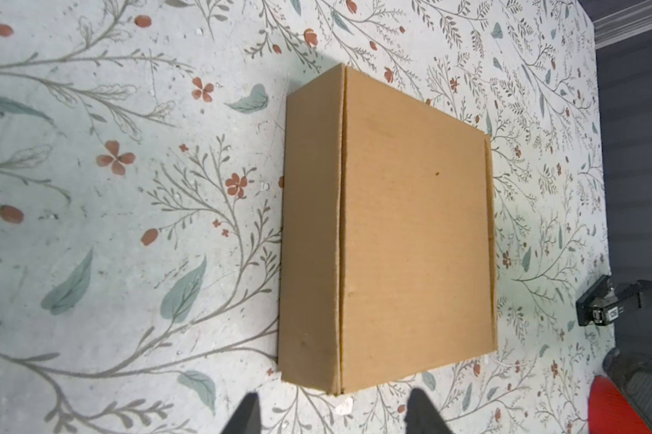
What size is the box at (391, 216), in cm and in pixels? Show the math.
Real size ≈ 14.6 cm
Edge pixels: (386, 382), (396, 90)
Apparent size = √((396 − 386)² + (382 − 90)²) = 292 px
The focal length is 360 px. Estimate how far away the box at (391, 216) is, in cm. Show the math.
Depth = focal length × real size / apparent size = 360 × 14.6 / 292 = 18.0 cm
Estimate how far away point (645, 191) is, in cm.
66.0
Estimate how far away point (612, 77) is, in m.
0.734
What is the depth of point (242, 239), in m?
0.196
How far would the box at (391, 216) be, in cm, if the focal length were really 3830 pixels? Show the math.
Depth = focal length × real size / apparent size = 3830 × 14.6 / 292 = 191.5 cm
